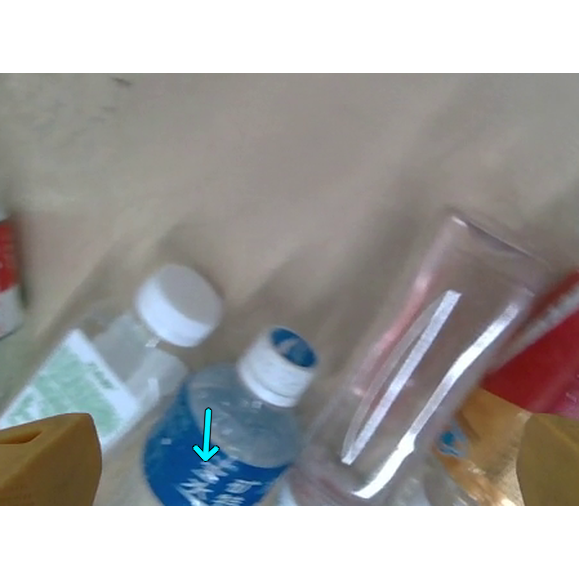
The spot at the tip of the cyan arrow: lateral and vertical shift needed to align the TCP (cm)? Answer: left 4, down 10
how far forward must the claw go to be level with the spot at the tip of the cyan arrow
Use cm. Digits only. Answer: 8
